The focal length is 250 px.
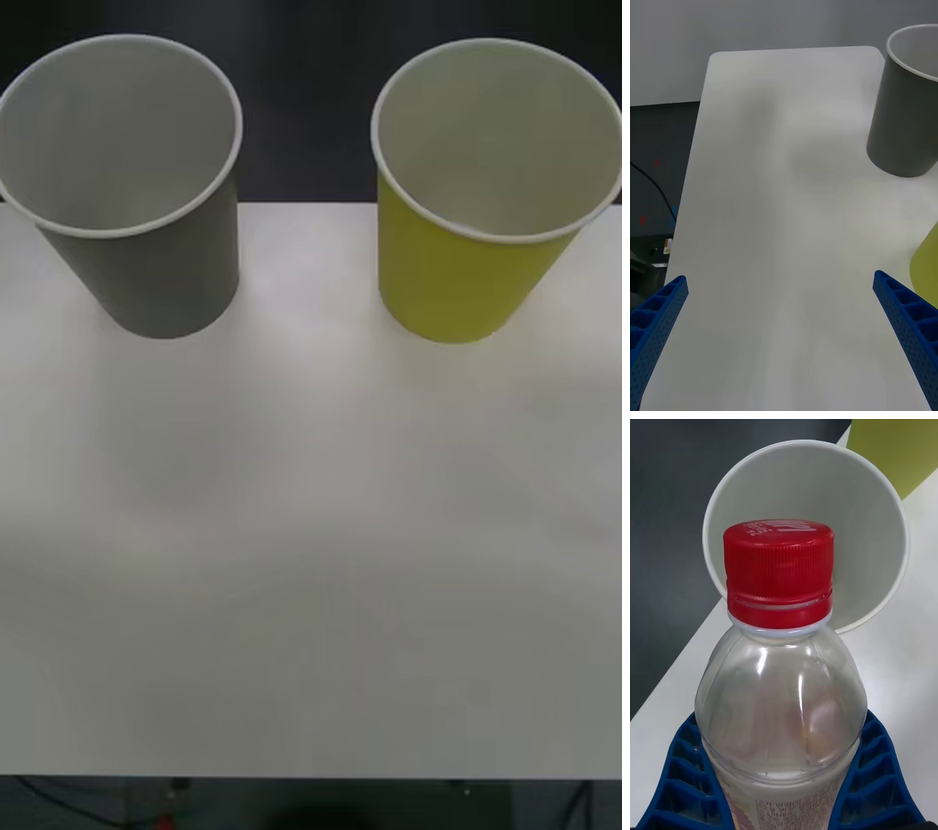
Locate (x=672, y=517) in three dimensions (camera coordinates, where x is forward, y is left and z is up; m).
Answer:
(1.088, 0.483, 0.470)

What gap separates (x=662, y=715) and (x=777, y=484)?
0.416m

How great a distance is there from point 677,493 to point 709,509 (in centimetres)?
105.9

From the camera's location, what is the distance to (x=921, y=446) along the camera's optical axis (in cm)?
34.4

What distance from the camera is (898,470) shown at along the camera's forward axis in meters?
0.400

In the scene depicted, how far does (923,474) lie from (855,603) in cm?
27.0

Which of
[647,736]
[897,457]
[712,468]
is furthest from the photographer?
[712,468]

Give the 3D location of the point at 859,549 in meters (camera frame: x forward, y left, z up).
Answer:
(0.350, -0.106, 0.106)

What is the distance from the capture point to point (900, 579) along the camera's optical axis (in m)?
0.247

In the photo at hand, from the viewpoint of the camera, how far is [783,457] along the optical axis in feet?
0.893

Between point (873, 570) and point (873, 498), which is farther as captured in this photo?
point (873, 570)

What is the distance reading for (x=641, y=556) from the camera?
1.069 meters

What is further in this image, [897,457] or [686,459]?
[686,459]

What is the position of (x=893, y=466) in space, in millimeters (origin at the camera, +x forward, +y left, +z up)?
(395, -175, 251)

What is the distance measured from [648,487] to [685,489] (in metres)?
0.174

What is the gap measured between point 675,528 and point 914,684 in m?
1.078

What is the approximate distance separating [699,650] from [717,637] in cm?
4.0

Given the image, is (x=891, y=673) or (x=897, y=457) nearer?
(x=897, y=457)

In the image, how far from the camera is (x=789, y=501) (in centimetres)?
34.6

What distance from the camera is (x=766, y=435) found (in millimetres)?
1106

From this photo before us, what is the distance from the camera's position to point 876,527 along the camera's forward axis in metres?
0.296

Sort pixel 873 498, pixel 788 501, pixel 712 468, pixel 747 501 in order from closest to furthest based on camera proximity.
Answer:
pixel 873 498, pixel 747 501, pixel 788 501, pixel 712 468

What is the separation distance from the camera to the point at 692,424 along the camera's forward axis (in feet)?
3.828
